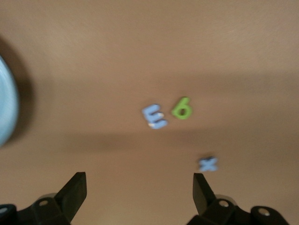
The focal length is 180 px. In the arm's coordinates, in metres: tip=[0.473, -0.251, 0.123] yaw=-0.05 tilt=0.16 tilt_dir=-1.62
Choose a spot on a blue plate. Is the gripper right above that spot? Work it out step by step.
Blue plate: at (5, 107)
Spot straight below the gripper: (144, 133)
Offset right in the picture ≈ -0.208 m
Offset up in the picture ≈ 0.048 m
Picture right, in the arm's axes = (cos(yaw), sin(yaw)) = (cos(-0.05), sin(-0.05)) = (0.999, -0.050)
Picture up, in the arm's axes = (-sin(yaw), cos(yaw)) = (0.050, 0.999)
Move = offset right × picture right + offset up × picture up = -0.208 × (0.999, -0.050) + 0.048 × (0.050, 0.999) = (-0.205, 0.058) m
Goal = tip + move = (0.473, -0.251) + (-0.205, 0.058) = (0.268, -0.193) m
Distance to move = √((-0.205)² + 0.058²) = 0.213 m
Lined up (within 0.02 m)? 0.213 ≥ 0.02, so no
